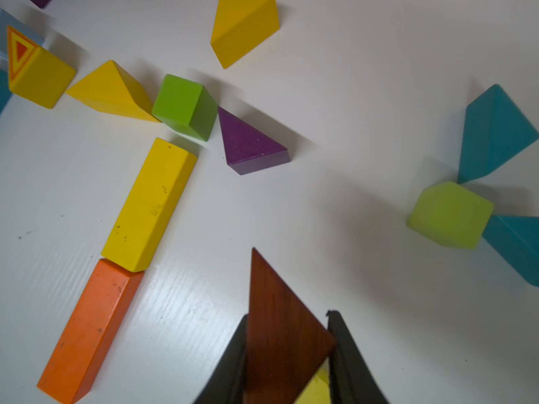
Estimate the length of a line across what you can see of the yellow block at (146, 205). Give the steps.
True span ~ 3.3 cm
Opposite edges: (128, 197), (170, 216)
Apparent span = sqrt((170 - 128)**2 + (216 - 197)**2) = 46 px
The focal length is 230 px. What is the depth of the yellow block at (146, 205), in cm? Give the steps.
Depth = focal length * true span / apparent span = 230 * 3.3 / 46 = 16.5 cm
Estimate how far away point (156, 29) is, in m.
0.199
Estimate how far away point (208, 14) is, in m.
0.198
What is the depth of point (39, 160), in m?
0.190
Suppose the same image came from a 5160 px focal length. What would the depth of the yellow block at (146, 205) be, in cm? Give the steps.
Depth = focal length * true span / apparent span = 5160 * 3.3 / 46 = 370.2 cm
